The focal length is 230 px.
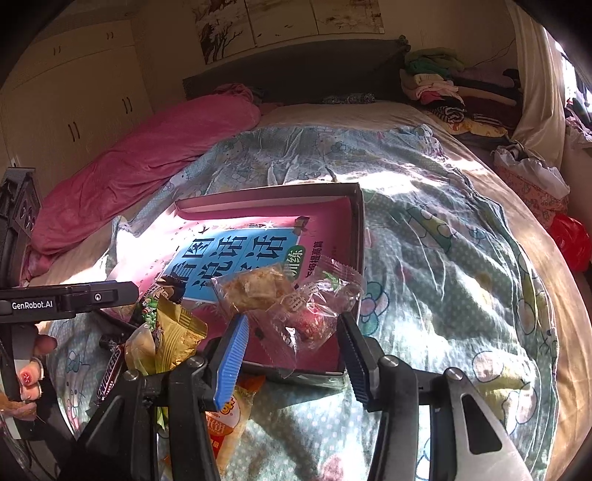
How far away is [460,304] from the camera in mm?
153

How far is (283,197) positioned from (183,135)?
63.4 centimetres

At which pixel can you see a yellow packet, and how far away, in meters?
(178, 333), 0.114 meters

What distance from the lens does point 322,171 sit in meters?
0.396

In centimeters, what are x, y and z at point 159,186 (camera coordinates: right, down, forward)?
(-42.8, -23.2, 61.0)

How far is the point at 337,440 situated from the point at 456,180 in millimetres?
406

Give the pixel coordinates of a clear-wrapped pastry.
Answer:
(315, 315)

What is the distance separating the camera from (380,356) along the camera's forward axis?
0.255 ft

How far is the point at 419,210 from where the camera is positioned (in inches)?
8.98

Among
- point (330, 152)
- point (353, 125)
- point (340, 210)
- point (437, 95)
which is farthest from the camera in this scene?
point (437, 95)

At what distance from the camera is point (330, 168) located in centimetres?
40.9

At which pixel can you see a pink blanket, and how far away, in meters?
(155,159), 0.583 meters

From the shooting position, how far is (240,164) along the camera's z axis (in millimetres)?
492

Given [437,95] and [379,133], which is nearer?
[379,133]

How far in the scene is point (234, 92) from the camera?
100.8cm

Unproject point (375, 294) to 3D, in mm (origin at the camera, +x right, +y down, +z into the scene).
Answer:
(69, 30, 181)

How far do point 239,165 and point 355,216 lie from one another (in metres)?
0.351

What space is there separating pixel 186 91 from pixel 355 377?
272.2cm

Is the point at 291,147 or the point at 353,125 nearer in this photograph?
the point at 291,147

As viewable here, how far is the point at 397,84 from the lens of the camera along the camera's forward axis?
1239 mm
